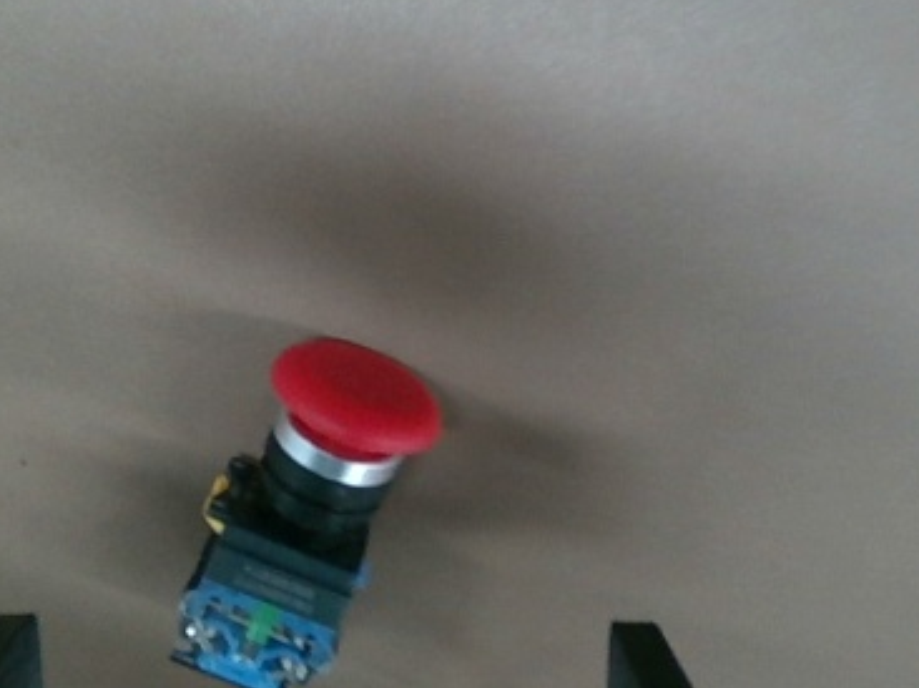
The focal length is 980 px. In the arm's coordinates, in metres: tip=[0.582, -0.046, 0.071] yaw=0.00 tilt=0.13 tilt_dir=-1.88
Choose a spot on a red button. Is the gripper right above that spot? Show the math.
Red button: pixel (360, 403)
Going straight down, the gripper lands at: (354, 514)
Offset right in the image ≈ 0.001 m
Offset up in the image ≈ 0.024 m
Image right, in the arm's axes = (cos(yaw), sin(yaw)) = (cos(0.00), sin(0.00)) = (1.000, 0.000)
Image up, in the arm's axes = (-sin(yaw), cos(yaw)) = (0.000, 1.000)
Move = offset right × image right + offset up × image up = 0.001 × (1.000, 0.000) + 0.024 × (0.000, 1.000) = (0.001, 0.024) m
New position = tip + move = (0.582, -0.046) + (0.001, 0.024) = (0.583, -0.022) m
Distance to move = √(0.001² + 0.024²) = 0.024 m
Lined up (within 0.02 m)? 0.024 ≥ 0.02, so no
